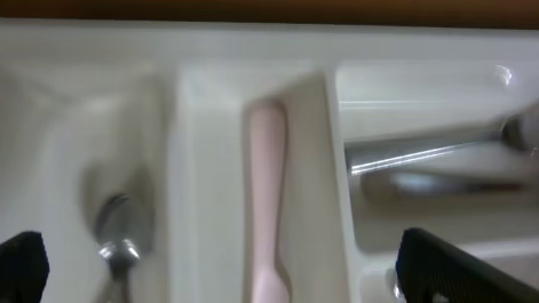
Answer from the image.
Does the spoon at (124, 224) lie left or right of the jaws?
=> left
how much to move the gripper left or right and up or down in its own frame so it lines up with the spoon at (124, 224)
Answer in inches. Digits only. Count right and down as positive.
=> [-1.9, 2.2]
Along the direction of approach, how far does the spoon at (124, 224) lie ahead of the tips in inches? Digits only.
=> 2.8
